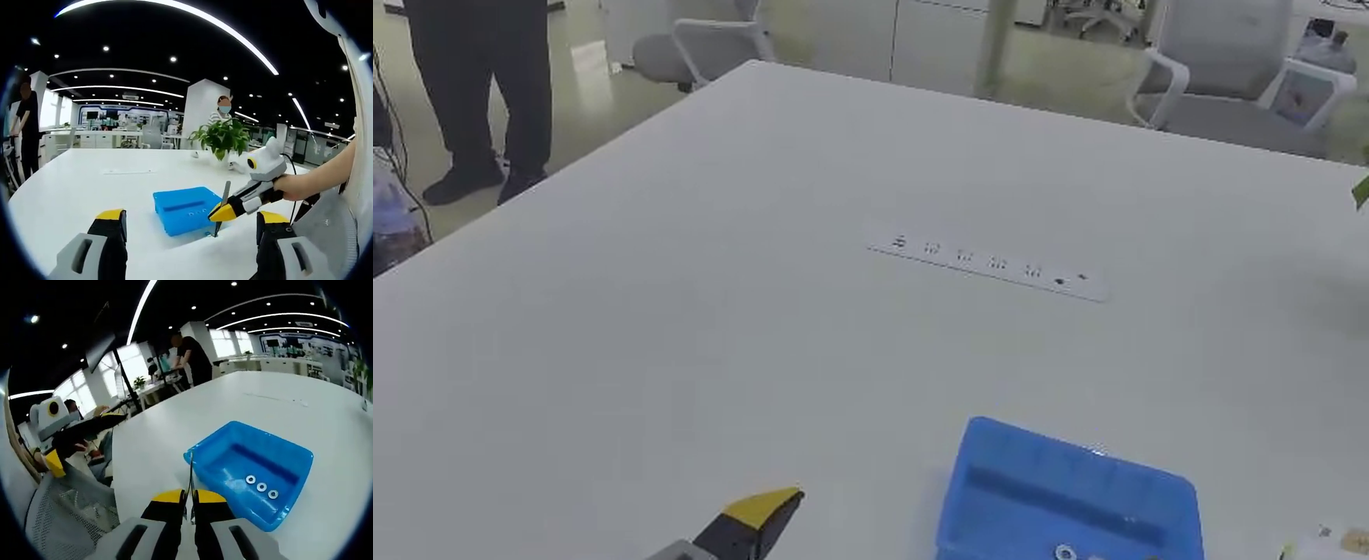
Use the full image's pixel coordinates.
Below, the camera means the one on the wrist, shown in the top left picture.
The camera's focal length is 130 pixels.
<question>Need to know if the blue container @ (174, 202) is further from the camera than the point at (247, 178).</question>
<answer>No</answer>
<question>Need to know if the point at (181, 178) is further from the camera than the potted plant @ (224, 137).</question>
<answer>No</answer>
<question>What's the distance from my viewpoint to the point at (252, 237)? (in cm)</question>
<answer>Depth: 19.8cm.</answer>
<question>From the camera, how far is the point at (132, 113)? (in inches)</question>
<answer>I'd say 188.5in.</answer>
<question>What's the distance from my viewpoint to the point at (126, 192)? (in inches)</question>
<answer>I'd estimate 14.1in.</answer>
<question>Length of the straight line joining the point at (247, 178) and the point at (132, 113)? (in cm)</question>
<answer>It comes to 510.0cm.</answer>
